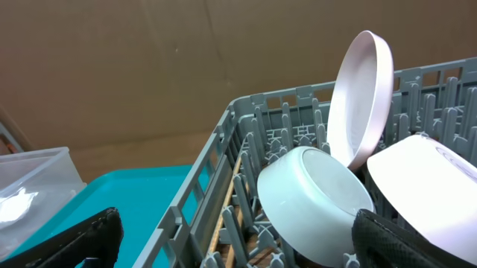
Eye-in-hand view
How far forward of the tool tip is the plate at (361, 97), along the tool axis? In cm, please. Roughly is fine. 26 centimeters
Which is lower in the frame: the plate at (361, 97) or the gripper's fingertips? the gripper's fingertips
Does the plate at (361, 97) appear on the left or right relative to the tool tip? right
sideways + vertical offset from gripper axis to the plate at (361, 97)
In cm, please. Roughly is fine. right 17 centimeters, then down 2 centimeters
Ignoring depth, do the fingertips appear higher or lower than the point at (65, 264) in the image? higher
